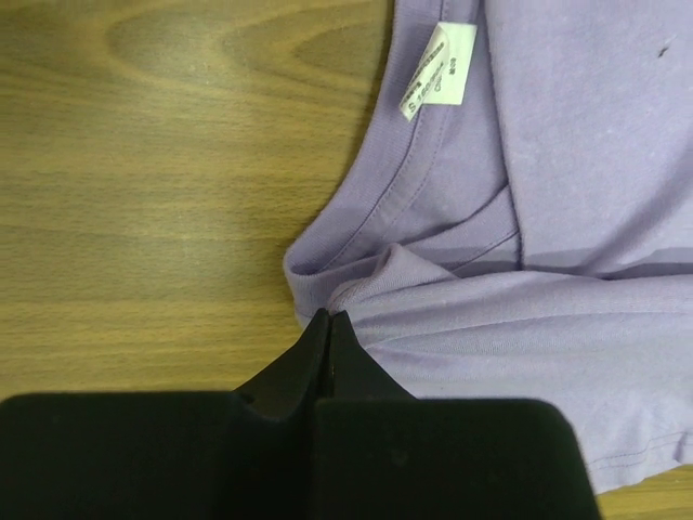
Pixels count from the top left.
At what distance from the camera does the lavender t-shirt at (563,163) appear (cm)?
16.5

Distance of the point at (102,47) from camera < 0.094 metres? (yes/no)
No.

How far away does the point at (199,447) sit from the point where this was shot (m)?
0.031

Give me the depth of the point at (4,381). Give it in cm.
17.2

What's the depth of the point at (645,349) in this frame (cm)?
20.8

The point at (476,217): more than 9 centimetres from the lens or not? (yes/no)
Yes.

